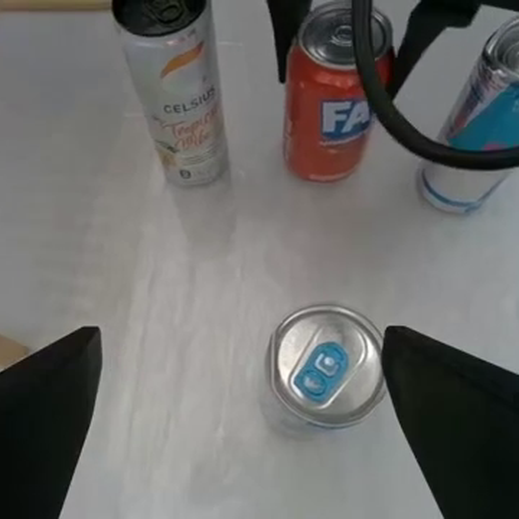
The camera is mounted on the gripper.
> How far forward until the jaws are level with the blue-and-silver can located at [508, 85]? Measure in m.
Roughly 0.163 m.
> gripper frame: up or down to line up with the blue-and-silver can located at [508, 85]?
The gripper should go up.
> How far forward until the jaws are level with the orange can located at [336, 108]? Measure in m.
Roughly 0.202 m.
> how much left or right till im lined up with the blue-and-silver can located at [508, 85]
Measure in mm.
153 mm to the right or so.
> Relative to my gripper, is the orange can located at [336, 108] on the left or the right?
Right, I think.
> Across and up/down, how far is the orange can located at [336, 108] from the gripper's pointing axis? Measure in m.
Go 0.076 m to the right and 0.048 m up.
